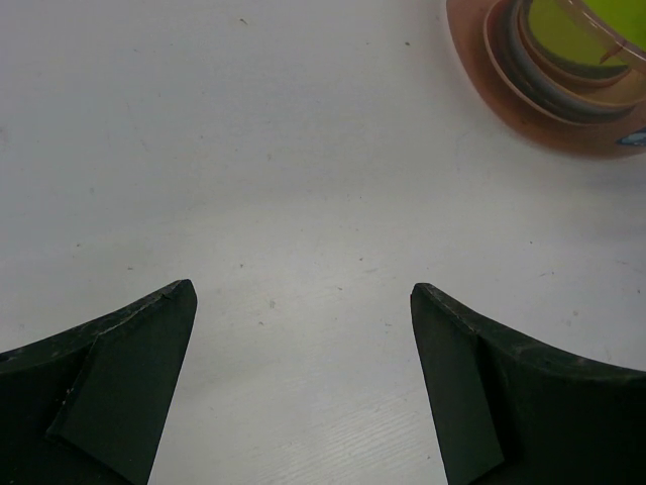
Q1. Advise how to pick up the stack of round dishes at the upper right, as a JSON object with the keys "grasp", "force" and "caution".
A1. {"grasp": "pinch the rim of the top item to lift it alone, or support the bottom item to move the whole stack", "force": "gentle", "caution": "keep it level so the nested pieces don't slide or tip"}

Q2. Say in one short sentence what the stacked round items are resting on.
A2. The stacked round items are resting on a white, speckled surface.

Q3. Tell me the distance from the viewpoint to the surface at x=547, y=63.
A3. 450 mm

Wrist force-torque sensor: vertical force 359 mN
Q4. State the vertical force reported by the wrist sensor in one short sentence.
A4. The wrist sensor reports a vertical force of 359 mN.

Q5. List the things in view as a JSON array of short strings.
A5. ["two black gripper fingers", "stack of round dishes", "white speckled surface"]

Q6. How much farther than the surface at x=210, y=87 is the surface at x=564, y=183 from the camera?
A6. 69 mm

